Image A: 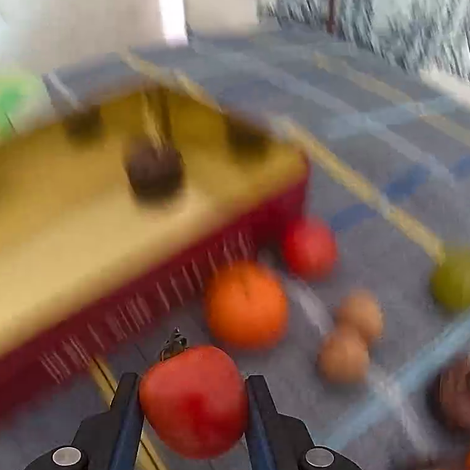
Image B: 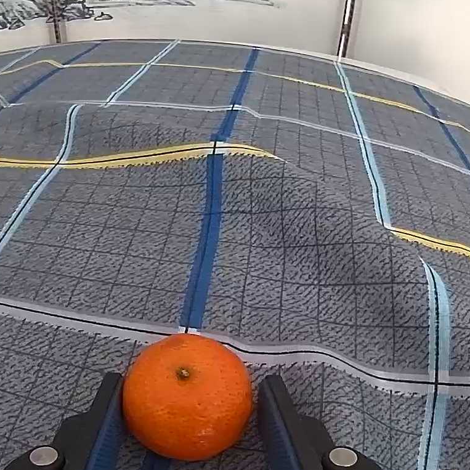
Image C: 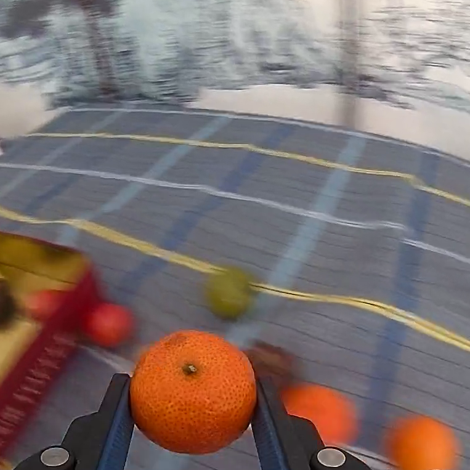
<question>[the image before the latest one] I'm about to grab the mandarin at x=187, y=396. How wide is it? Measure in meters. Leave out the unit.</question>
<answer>0.038</answer>
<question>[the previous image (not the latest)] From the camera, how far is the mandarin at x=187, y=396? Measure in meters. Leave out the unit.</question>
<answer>0.099</answer>
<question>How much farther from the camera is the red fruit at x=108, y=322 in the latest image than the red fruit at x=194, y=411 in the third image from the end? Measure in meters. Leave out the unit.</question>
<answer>0.166</answer>
